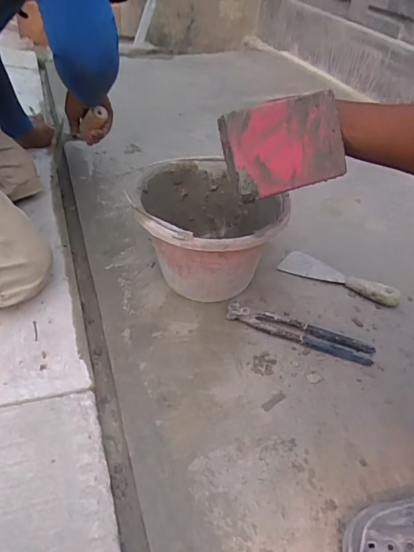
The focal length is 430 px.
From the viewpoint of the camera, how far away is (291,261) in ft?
2.609

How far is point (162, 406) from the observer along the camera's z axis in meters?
0.568

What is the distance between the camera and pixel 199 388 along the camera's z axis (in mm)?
590

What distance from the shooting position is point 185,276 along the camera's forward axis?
664 mm

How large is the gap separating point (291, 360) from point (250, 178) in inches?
12.94

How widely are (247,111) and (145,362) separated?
36.9cm

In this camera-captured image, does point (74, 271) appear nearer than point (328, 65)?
Yes

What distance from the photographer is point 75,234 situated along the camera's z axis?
0.839 meters

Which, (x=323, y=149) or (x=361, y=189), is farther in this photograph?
(x=361, y=189)

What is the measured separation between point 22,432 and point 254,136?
43.6 centimetres

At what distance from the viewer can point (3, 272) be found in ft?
1.934

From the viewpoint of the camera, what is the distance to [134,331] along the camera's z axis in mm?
656

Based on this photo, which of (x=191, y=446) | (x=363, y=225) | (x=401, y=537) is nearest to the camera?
(x=401, y=537)

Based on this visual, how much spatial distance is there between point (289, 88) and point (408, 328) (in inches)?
51.76

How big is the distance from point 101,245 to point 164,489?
1.535 feet

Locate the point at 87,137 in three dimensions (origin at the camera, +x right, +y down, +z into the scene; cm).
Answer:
(-23.0, -26.6, 83.1)

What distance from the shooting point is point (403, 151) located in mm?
476

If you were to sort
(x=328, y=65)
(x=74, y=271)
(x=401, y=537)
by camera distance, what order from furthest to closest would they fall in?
1. (x=328, y=65)
2. (x=74, y=271)
3. (x=401, y=537)

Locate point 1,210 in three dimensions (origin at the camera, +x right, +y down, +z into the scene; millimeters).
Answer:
(-283, -90, 594)

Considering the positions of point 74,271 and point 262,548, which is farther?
point 74,271

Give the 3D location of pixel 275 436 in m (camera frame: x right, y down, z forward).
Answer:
(0.086, 0.202, 0.541)

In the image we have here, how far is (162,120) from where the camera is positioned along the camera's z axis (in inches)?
48.45

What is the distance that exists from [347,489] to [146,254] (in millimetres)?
498
